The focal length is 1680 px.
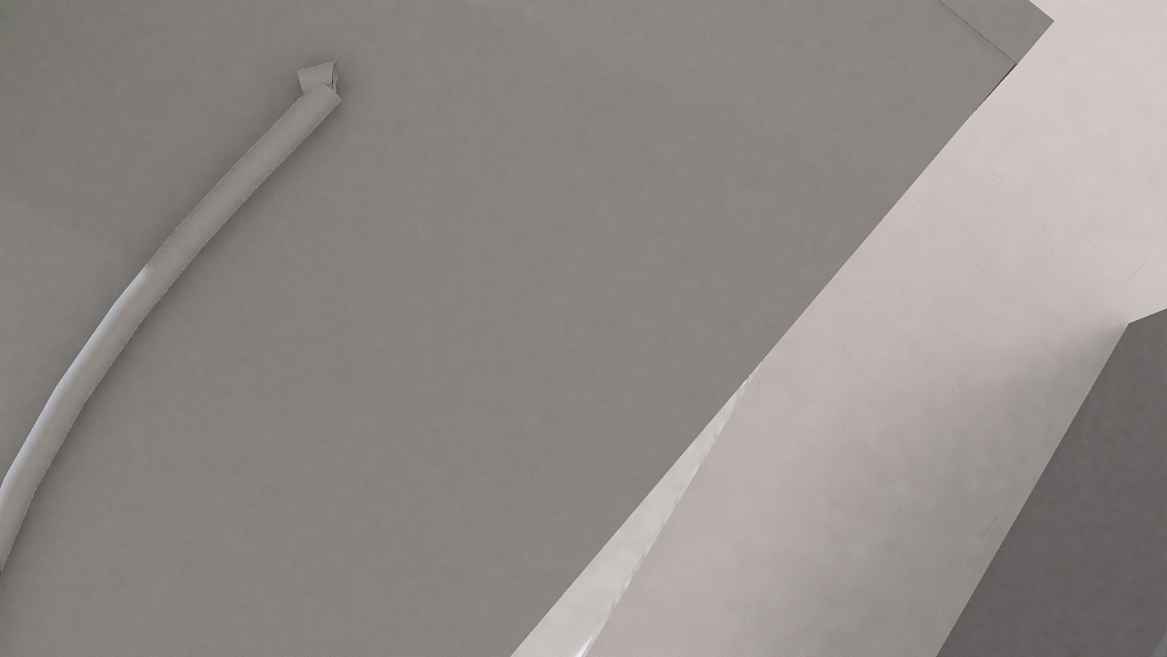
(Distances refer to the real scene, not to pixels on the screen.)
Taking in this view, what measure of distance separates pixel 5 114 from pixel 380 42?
8.4 centimetres

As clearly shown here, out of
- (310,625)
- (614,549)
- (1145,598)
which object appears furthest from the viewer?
(1145,598)

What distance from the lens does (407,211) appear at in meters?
0.366

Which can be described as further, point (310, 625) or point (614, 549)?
point (614, 549)

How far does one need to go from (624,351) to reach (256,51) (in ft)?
0.345

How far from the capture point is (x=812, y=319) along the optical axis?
1469mm

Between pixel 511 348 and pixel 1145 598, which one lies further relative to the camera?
pixel 1145 598

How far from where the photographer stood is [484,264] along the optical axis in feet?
1.197

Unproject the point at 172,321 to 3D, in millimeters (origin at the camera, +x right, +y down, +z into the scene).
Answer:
(-89, -1, 364)

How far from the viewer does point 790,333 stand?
1468mm

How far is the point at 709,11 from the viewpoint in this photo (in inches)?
14.62

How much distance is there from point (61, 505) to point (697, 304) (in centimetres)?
14.3

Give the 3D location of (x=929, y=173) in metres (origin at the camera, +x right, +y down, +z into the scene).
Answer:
(0.306, -0.137, 1.484)

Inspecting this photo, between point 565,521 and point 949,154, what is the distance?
3.908 ft

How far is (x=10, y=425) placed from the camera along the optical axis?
0.361 meters

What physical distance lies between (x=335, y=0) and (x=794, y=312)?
123 millimetres

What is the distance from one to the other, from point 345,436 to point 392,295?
0.032m

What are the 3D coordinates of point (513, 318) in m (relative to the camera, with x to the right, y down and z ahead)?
(-0.015, -0.002, 0.363)

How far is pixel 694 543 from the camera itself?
1446mm

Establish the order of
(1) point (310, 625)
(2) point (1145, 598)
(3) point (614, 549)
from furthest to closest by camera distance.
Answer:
(2) point (1145, 598) → (3) point (614, 549) → (1) point (310, 625)

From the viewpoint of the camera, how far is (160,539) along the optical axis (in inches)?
14.09

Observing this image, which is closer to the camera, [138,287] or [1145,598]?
[138,287]

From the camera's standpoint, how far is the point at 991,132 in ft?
4.883
